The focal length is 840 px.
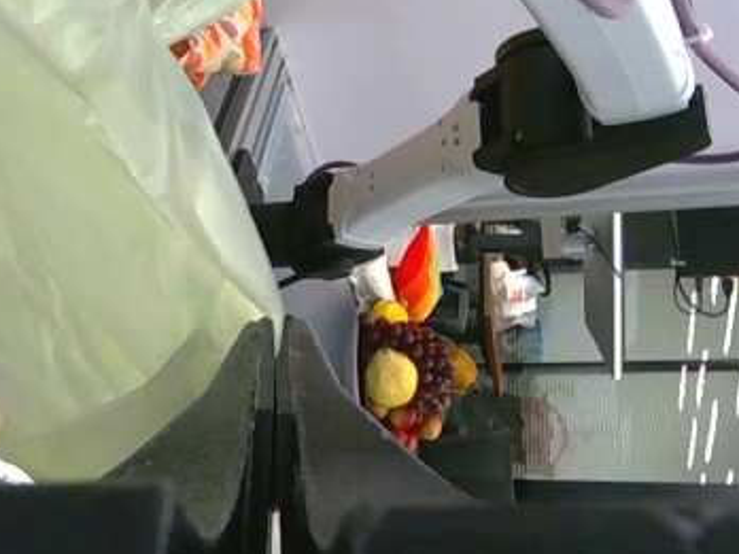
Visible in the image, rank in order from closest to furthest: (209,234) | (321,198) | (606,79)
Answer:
(209,234) → (606,79) → (321,198)

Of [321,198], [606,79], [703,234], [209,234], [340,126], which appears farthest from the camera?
[703,234]

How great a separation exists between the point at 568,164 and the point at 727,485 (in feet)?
14.578

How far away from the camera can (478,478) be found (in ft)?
11.247

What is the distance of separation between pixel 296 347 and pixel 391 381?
40.17 inches

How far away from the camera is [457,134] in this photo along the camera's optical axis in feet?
1.886

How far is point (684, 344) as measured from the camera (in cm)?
475.8

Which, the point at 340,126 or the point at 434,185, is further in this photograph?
the point at 340,126

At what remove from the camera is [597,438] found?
181.75 inches

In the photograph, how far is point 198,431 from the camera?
0.304 feet

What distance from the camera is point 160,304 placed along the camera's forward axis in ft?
0.529

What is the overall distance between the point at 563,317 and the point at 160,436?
180.00 inches

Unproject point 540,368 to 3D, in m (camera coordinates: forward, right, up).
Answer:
(4.735, 0.928, -0.497)

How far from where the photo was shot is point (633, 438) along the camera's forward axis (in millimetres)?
4606

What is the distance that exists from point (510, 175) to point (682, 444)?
174.75 inches

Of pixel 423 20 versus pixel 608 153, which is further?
pixel 423 20

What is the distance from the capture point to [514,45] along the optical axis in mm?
522

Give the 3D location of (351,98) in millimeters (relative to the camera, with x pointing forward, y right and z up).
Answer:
(1042, -24, 225)

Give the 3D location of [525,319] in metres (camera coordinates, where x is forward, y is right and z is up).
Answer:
(3.944, 0.708, -0.191)

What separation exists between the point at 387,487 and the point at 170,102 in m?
0.107

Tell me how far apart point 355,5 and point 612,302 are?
2.218 ft

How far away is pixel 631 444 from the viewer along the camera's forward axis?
4.597 m

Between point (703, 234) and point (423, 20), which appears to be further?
point (703, 234)
